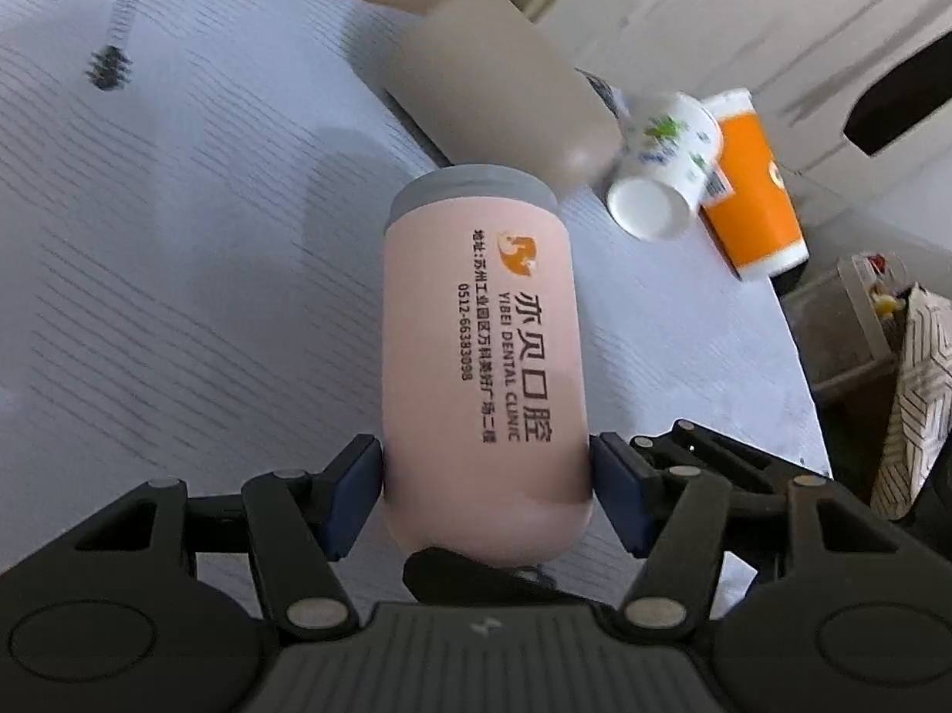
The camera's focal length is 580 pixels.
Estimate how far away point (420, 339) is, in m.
0.14
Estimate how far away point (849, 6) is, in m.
0.58
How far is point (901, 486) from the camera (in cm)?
61.1
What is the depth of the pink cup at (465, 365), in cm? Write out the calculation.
True size ≈ 5.2 cm
Opposite edges: (382, 367), (582, 363)
Size in pixels = √((582 - 382)² + (367 - 363)²) = 200 px
Distance from the camera = focal length · true size / size in pixels = 580 · 5.2 / 200 = 15.1 cm
